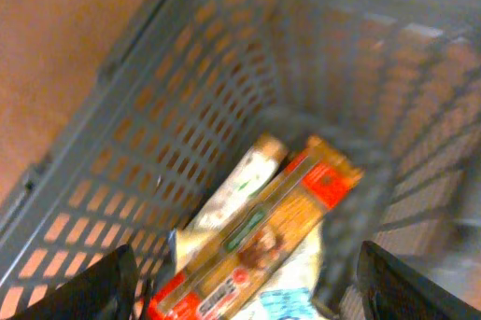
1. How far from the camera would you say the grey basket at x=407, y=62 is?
The grey basket at x=407, y=62 lies at roughly 25.9 cm from the camera.
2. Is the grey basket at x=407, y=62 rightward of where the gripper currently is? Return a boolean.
true
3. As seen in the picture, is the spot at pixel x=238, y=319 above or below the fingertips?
The spot at pixel x=238, y=319 appears below the fingertips in the picture.
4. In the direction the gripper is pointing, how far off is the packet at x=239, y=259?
Projected onto the approach axis, the distance from the fingertips to the packet at x=239, y=259 comes to 20.0 cm.
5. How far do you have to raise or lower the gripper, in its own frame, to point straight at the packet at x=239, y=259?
The up/down move of the end effector in its own frame that lines it up with the packet at x=239, y=259 is 20.4 cm down.
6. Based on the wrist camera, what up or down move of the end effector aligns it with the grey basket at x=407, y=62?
In the wrist camera image, the vertical offset of the grey basket at x=407, y=62 from the gripper's pointing line is 2.8 cm up.
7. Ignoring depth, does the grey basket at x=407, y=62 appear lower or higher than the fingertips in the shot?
In the shot, the grey basket at x=407, y=62 appears higher than the fingertips.
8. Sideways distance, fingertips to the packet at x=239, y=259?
Compared with the fingertips, the packet at x=239, y=259 sits off to the side by 1.2 cm left.
